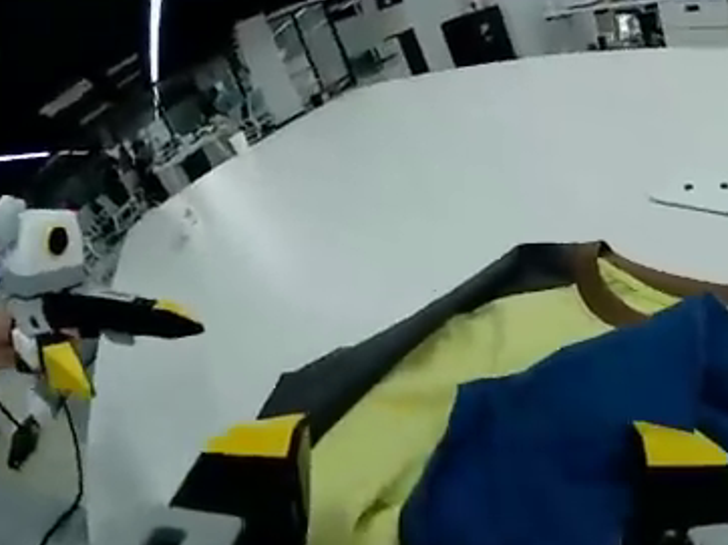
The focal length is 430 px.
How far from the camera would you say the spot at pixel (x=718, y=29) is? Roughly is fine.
about 1145 millimetres

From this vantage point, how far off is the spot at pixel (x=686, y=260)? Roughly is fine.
about 228 millimetres

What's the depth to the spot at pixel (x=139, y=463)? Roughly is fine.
about 319 millimetres

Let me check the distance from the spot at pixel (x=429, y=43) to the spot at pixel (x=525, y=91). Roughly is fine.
about 2361 millimetres

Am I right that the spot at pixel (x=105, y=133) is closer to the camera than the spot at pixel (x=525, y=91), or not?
no

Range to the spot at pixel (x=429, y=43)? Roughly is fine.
about 2683 millimetres

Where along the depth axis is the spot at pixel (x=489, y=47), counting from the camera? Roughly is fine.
about 2120 millimetres

